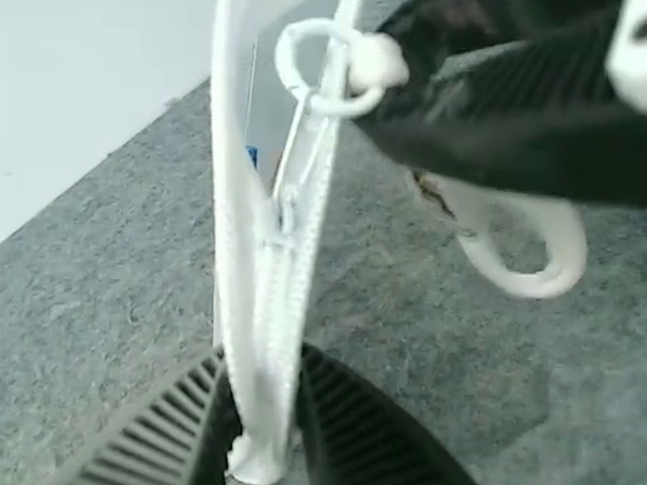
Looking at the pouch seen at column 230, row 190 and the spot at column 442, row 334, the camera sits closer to the pouch seen at column 230, row 190.
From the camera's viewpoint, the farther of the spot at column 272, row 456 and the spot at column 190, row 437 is the spot at column 272, row 456.
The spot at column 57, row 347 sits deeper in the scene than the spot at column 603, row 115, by 23.2 cm.
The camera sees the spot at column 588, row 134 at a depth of 8.7 cm.
